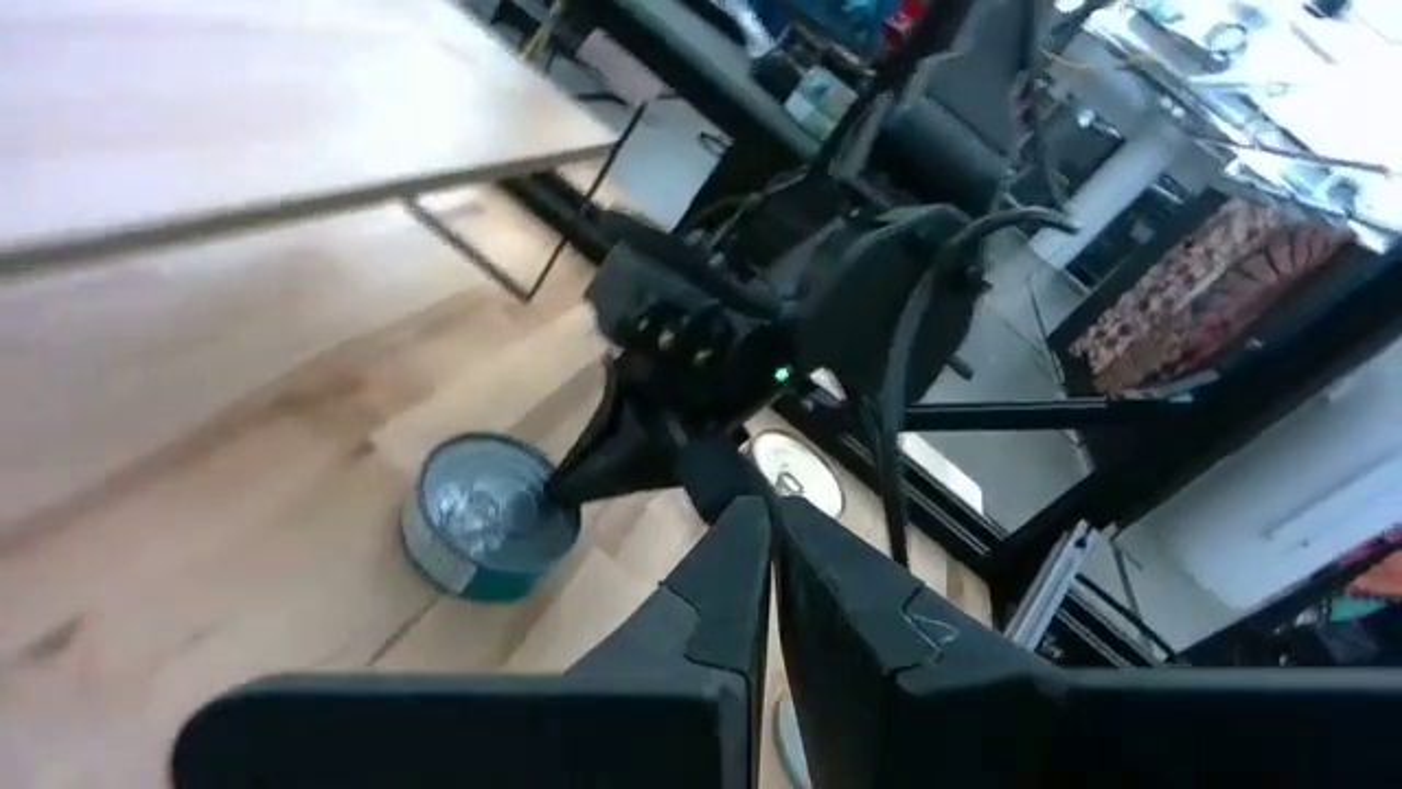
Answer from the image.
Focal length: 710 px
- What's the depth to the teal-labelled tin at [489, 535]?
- About 33.8 cm from the camera.
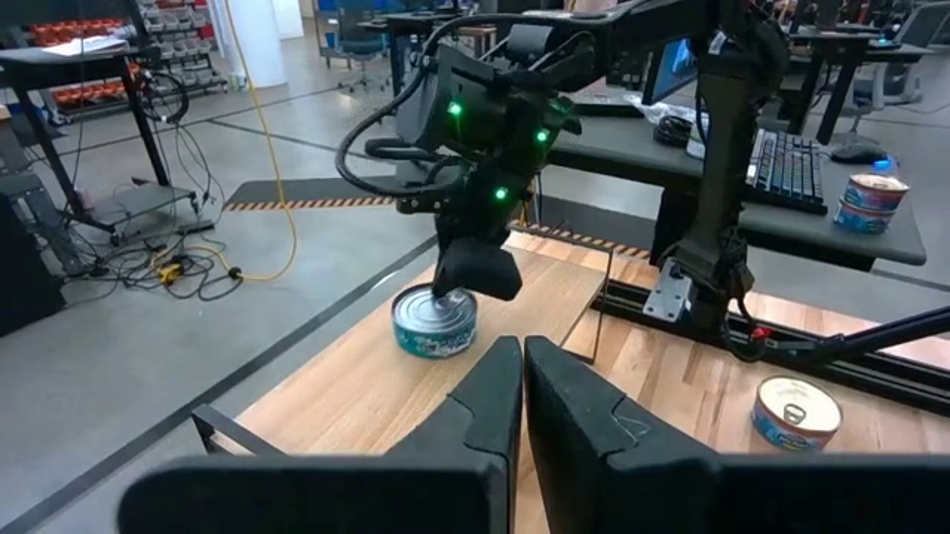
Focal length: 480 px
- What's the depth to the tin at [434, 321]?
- About 45.6 cm from the camera.
